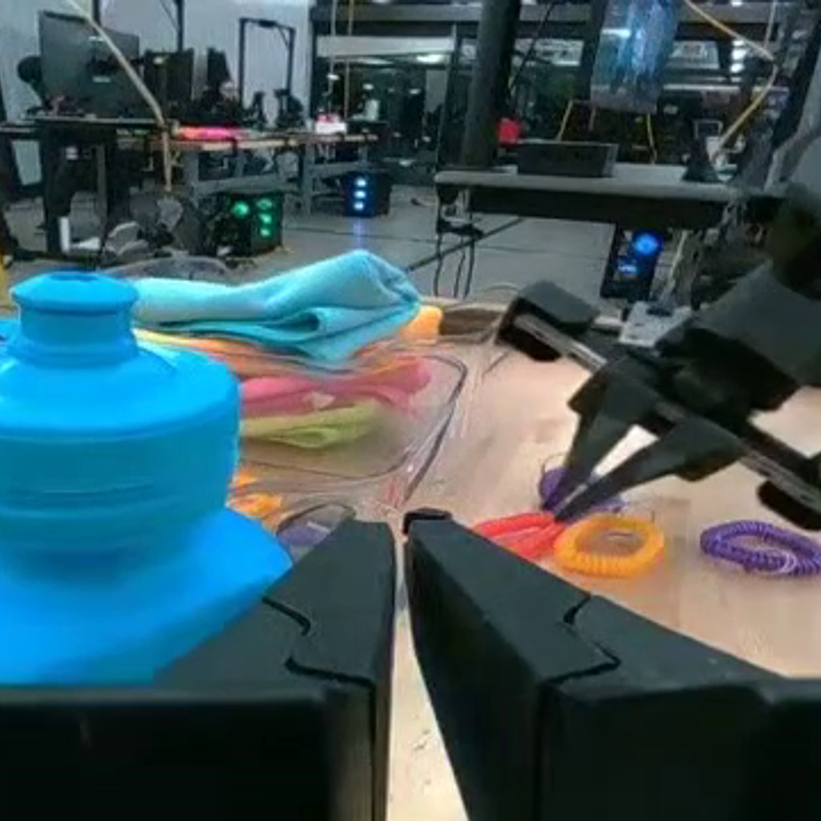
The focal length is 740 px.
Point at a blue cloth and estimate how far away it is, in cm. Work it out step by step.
Position in the image: (295, 311)
Endpoints: (162, 330), (418, 296)
Size in the image = √((418 - 162)² + (330 - 296)²) = 258 px
True size ≈ 14.7 cm
Distance from the camera = focal length × true size / size in the image = 740 × 14.7 / 258 = 42.2 cm
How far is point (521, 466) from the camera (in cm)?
42.1
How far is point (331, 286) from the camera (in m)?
0.400
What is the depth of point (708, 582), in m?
0.319
